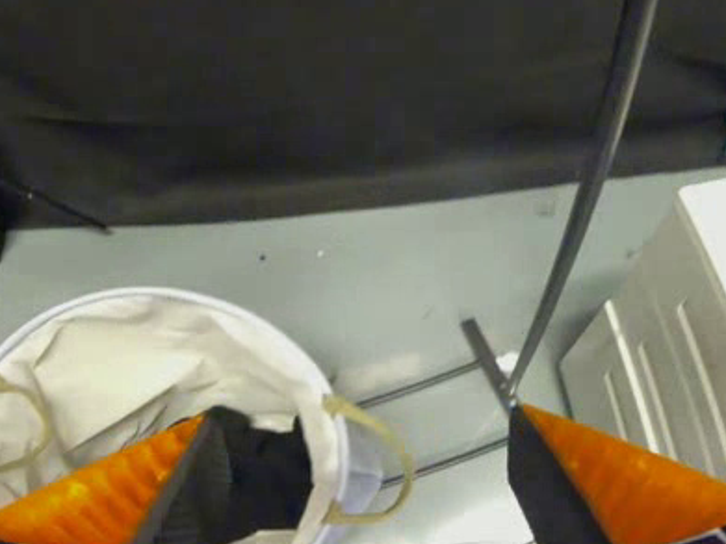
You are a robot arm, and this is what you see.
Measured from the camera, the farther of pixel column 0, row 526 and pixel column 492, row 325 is pixel column 492, row 325.
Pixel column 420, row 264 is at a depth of 1181 mm.
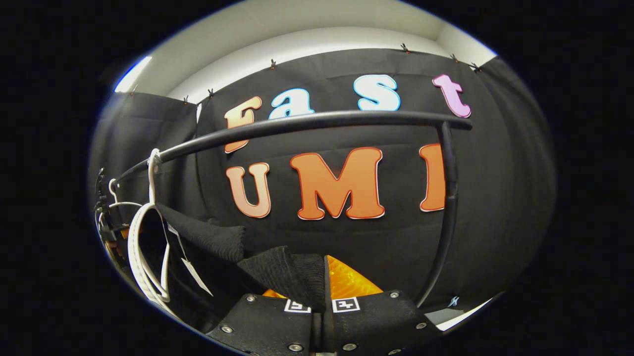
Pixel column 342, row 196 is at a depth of 663 mm.
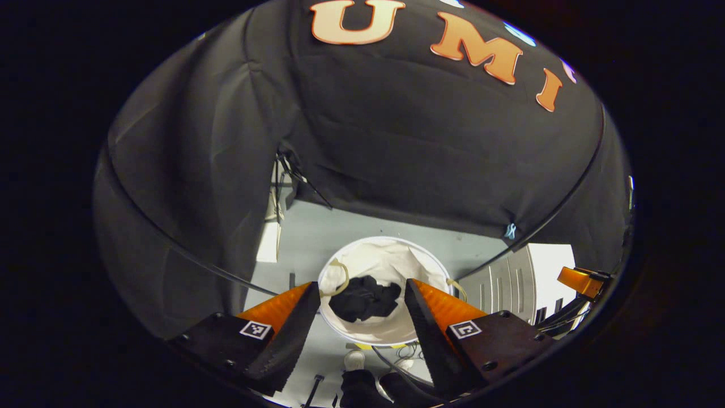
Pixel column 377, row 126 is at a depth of 666 mm.
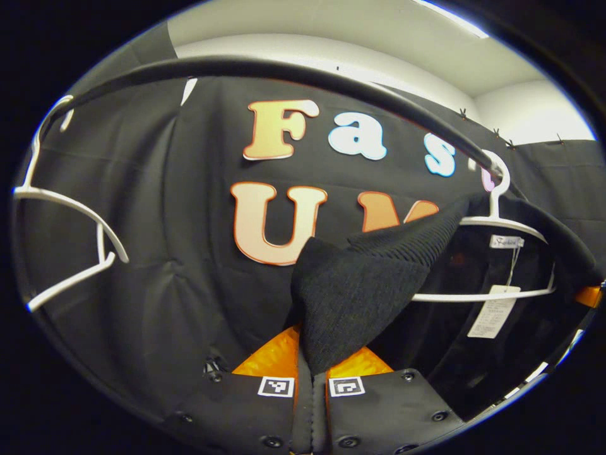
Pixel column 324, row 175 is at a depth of 653 mm.
